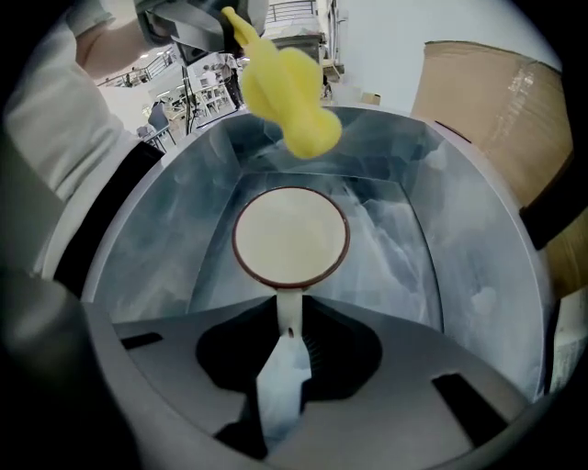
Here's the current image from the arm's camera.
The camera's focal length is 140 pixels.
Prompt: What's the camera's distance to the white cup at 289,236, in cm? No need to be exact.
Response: About 10 centimeters.

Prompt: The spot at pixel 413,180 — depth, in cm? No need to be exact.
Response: About 19 centimeters.

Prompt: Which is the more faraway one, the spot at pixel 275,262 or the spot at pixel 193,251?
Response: The spot at pixel 193,251.

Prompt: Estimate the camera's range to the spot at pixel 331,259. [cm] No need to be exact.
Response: About 9 centimeters.

